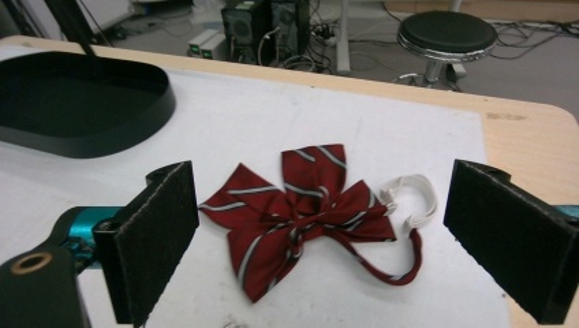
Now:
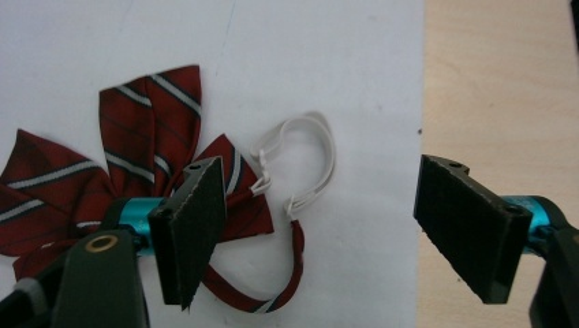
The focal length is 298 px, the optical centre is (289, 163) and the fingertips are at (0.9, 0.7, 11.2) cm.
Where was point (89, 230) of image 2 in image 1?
[279, 218]
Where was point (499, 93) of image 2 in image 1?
[546, 188]
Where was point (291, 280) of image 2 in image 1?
[415, 264]
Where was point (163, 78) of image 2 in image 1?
[324, 148]
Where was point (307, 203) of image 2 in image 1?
[422, 222]
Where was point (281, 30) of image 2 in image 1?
[391, 134]
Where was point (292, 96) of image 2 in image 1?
[403, 167]
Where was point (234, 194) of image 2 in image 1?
[372, 208]
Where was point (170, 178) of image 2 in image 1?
[329, 198]
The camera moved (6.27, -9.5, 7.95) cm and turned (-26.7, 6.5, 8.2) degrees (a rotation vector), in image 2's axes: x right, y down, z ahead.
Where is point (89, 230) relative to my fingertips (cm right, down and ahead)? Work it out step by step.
Same point in image 1: (279, 218)
Lens distortion: small
Without the rotation = (279, 218) rotated by (26.7, -6.5, -8.2) degrees = (242, 80)
Shift in x = 242 − 89 = 153 px
Pixels from centre = 242 − 289 = -47 px
Depth = (focal length × move right − pixels from centre × move ahead) / shift = (298 × 6.27 − (-47) × 7.95) / 153 = (1868.46 − (-373.65)) / 153 = 2242.11 / 153 = 14.7 cm
Right of the camera = (x − centre x) × depth / focal length = (89 − 289) × 14.7 / 298 = -9.9 cm
Down from the camera = (y − centre y) × depth / focal length = (230 − 163) × 14.7 / 298 = 3.3 cm
Offset = (right, down, depth) − fingertips = (-9.9, 3.3, 14.7) − (0.9, 0.7, 11.2) = (-10.8, 2.6, 3.5) cm
Would closing now pinch that exact spot? no
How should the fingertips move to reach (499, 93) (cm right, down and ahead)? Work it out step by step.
Same point in image 1: (546, 188)
Lens distortion: small
Without the rotation = (546, 188) rotated by (26.7, -6.5, -8.2) degrees = (504, 11)
Shift in y = 11 − 93 = -82 px
Pixels from centre = 11 − 163 = -152 px
Depth = (focal length × move down − pixels from centre × move ahead) / shift = (298 × (-9.5) − (-152) × 7.95) / (-82) = (-2831 − (-1208.4)) / (-82) = -1622.6 / (-82) = 19.8 cm
Right of the camera ≈ 14.1 cm
Down from the camera ≈ -4.7 cm
Offset = (right, down, depth) − fingertips = (14.1, -4.7, 19.8) − (0.9, 0.7, 11.2) = (13.2, -5.4, 8.6) cm
Would closing now pinch that exact spot? no
